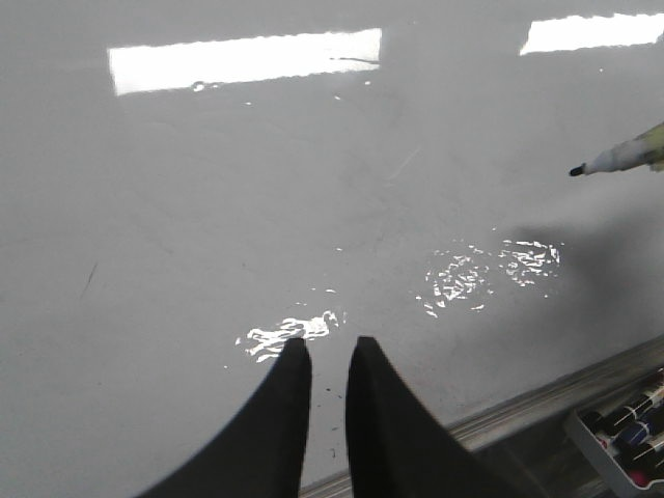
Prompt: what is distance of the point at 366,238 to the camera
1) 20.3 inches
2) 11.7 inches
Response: 2

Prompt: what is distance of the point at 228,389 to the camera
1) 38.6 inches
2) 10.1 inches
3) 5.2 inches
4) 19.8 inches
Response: 2

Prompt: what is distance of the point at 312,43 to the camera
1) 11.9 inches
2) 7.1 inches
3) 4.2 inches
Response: 1

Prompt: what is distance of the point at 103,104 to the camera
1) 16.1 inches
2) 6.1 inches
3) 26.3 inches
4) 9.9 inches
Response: 4

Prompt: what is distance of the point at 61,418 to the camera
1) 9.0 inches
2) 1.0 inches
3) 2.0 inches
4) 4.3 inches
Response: 1

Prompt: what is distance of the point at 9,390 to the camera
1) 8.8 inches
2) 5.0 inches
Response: 1

